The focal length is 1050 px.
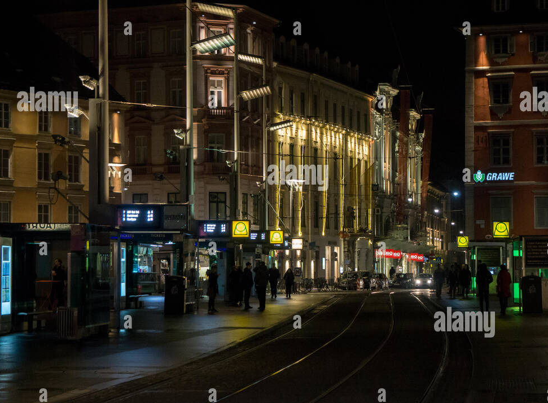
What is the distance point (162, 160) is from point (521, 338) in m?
53.0

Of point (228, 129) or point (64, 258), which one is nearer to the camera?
point (64, 258)

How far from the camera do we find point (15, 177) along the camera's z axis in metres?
61.8

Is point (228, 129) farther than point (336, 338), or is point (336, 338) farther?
point (228, 129)

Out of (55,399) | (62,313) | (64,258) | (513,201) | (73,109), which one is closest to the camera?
(55,399)

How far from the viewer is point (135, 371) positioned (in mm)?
18748

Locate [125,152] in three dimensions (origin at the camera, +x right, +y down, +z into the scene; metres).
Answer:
(-10.89, -3.58, 77.02)

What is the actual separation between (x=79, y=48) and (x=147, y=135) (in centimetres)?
807

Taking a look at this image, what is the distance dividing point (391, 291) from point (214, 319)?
4400 centimetres

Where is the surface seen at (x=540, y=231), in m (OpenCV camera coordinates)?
(17.77, 1.98, 69.36)

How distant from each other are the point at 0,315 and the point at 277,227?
171 feet

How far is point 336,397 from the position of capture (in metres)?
14.8

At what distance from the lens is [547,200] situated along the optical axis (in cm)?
6935

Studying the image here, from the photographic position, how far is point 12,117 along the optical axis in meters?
61.6

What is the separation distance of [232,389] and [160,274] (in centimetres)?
4893

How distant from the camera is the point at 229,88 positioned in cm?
7535

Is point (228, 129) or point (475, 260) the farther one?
point (228, 129)

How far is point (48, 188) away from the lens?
6336 cm

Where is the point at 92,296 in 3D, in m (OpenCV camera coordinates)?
(-4.44, 2.33, 25.76)

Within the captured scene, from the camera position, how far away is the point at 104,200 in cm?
2849

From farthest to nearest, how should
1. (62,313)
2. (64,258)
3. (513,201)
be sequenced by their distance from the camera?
(513,201)
(64,258)
(62,313)

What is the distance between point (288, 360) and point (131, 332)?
8.91 meters

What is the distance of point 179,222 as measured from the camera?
3555 cm
